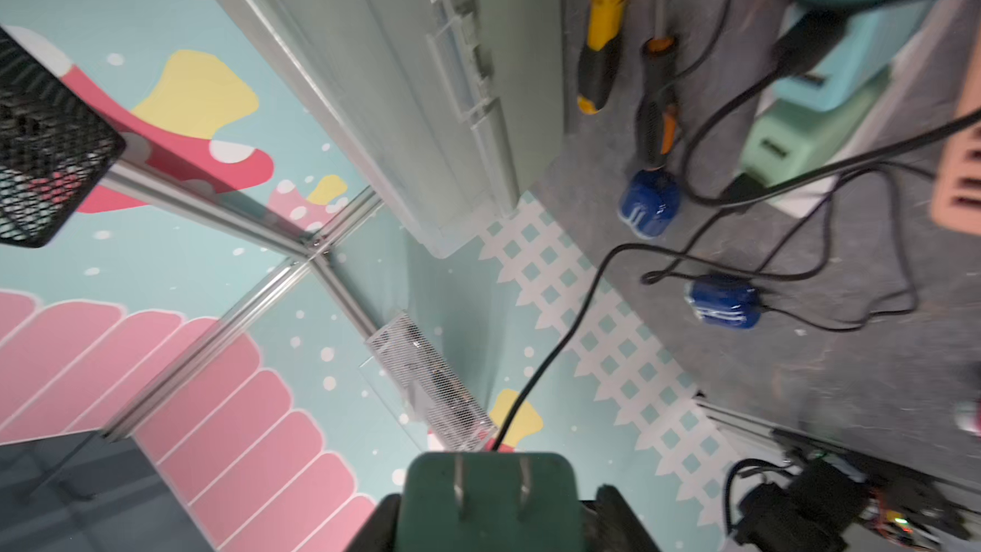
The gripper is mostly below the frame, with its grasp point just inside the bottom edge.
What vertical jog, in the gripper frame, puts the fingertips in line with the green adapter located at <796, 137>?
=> 80 mm up
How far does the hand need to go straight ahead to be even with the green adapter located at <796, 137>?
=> 103 mm
